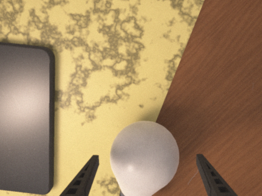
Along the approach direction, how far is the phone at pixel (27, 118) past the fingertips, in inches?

1.5 inches

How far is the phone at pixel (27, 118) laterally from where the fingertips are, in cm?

10.6 centimetres to the left

